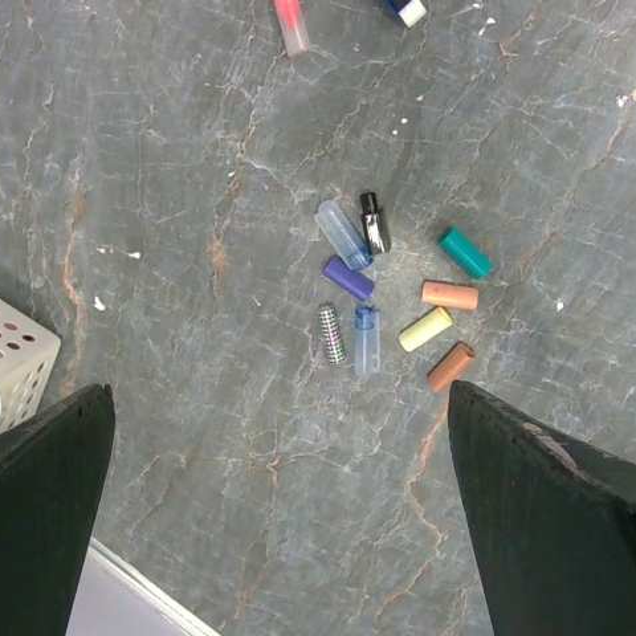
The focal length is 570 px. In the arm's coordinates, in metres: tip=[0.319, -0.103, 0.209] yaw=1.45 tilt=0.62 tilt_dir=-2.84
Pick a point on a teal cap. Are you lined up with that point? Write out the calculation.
Teal cap: pixel (465, 252)
Going straight down, the gripper lands at: (376, 250)
Offset right in the image ≈ 0.048 m
Offset up in the image ≈ 0.001 m
Image right, in the arm's axes = (cos(yaw), sin(yaw)) = (cos(1.45), sin(1.45)) = (0.121, 0.993)
Image up, in the arm's axes = (-sin(yaw), cos(yaw)) = (-0.993, 0.121)
Move = offset right × image right + offset up × image up = 0.048 × (0.121, 0.993) + 0.001 × (-0.993, 0.121) = (0.005, 0.048) m
Goal = tip + move = (0.319, -0.103) + (0.005, 0.048) = (0.324, -0.055) m
Length of the move = √(0.005² + 0.048²) = 0.048 m
Lined up (within 0.02 m)? 0.048 ≥ 0.02, so no
